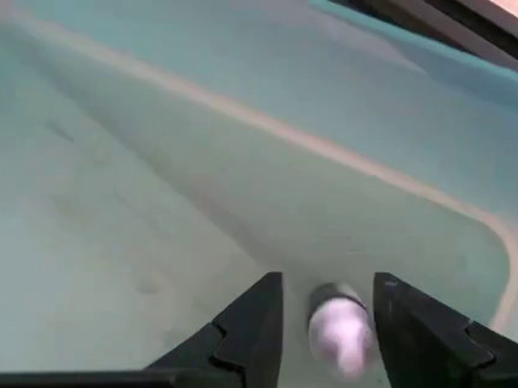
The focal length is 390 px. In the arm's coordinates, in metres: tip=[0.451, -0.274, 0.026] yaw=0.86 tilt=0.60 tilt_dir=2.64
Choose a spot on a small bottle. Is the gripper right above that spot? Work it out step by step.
Small bottle: pixel (338, 320)
Where the gripper would land: (332, 291)
Offset right in the image ≈ 0.002 m
Offset up in the image ≈ -0.010 m
Image right, in the arm's axes = (cos(yaw), sin(yaw)) = (cos(0.86), sin(0.86)) = (0.652, 0.758)
Image up, in the arm's axes = (-sin(yaw), cos(yaw)) = (-0.758, 0.652)
Move = offset right × image right + offset up × image up = 0.002 × (0.652, 0.758) + (-0.010) × (-0.758, 0.652) = (0.009, -0.005) m
Target = tip + move = (0.451, -0.274) + (0.009, -0.005) = (0.460, -0.279) m
Length of the move = √(0.009² + (-0.005)²) = 0.010 m
Lined up (within 0.02 m)? 0.010 < 0.02, so yes
